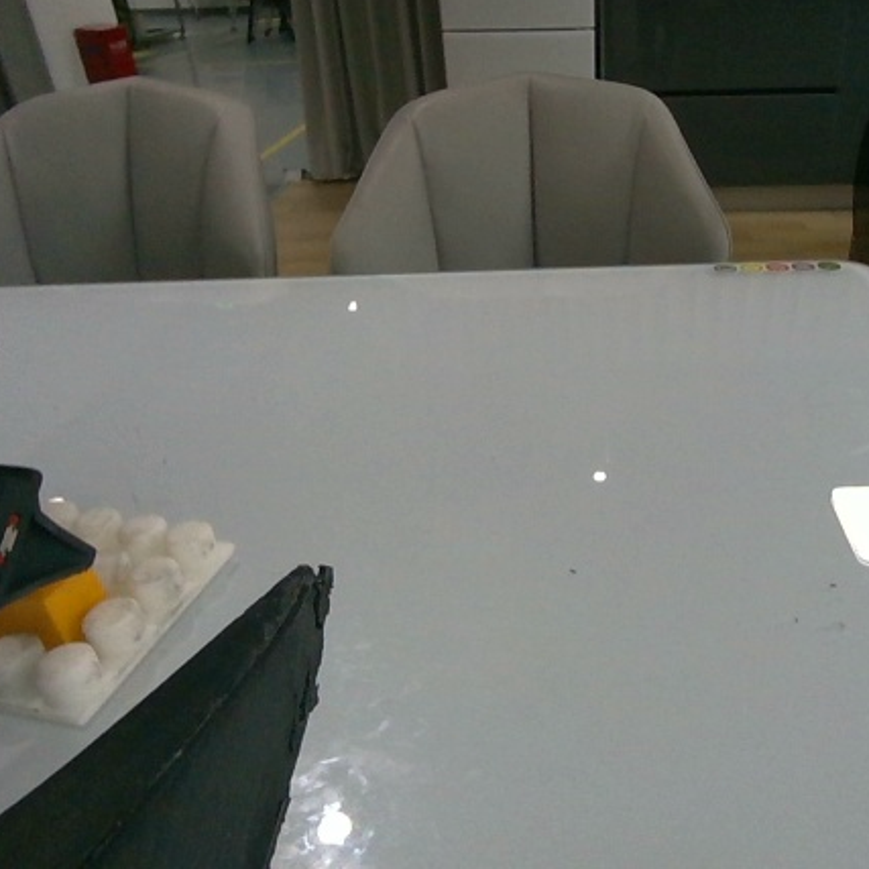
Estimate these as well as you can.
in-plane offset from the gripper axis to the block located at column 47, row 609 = 256 millimetres to the left / 217 millimetres down
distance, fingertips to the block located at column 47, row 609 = 394 millimetres
